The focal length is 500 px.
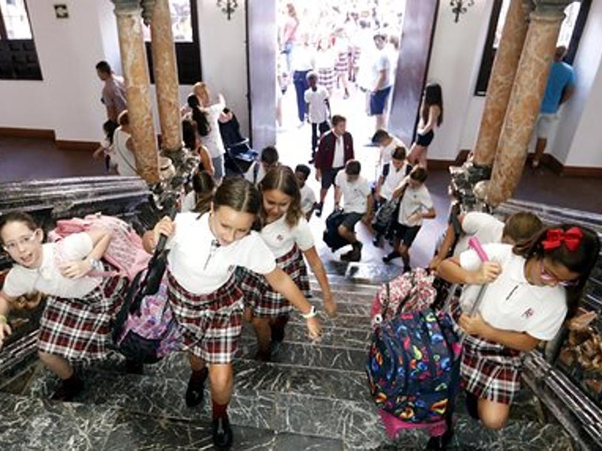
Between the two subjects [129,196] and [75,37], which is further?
[75,37]

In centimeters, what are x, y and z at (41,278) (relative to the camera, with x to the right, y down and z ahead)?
(-124, 25, 231)

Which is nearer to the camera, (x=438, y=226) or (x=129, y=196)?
(x=129, y=196)

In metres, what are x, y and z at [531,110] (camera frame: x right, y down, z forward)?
(1.83, -0.92, 4.11)

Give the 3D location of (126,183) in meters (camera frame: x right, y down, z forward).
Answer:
(-1.46, -0.35, 4.07)

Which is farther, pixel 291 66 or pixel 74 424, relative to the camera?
pixel 291 66

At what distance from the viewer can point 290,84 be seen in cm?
1244

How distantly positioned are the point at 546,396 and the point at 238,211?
7.24 ft

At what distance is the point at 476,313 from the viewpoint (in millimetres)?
2476

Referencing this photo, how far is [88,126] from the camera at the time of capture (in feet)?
30.3

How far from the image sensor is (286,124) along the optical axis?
35.4ft

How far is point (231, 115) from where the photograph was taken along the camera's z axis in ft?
24.6

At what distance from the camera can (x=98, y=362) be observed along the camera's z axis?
3057mm

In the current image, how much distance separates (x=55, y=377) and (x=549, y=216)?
3.28 metres

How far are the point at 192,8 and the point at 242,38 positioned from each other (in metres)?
1.02

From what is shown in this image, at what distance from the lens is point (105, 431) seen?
2.41 meters

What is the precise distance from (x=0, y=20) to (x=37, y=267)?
29.6 feet

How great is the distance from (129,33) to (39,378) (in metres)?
3.14

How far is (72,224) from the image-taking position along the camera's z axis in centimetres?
257

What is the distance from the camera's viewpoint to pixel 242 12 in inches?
331

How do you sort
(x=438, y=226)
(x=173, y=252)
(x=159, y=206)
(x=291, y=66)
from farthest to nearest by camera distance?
(x=291, y=66), (x=438, y=226), (x=159, y=206), (x=173, y=252)

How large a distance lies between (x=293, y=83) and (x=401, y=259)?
644 cm

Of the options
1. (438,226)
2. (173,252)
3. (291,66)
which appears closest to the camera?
(173,252)
